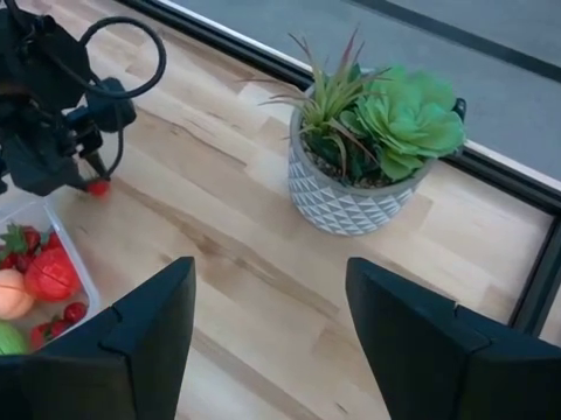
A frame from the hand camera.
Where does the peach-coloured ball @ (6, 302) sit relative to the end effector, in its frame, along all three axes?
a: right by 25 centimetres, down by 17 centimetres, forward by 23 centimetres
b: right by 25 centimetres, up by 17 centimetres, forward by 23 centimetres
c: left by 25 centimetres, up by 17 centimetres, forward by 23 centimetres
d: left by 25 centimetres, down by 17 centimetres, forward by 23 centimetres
d

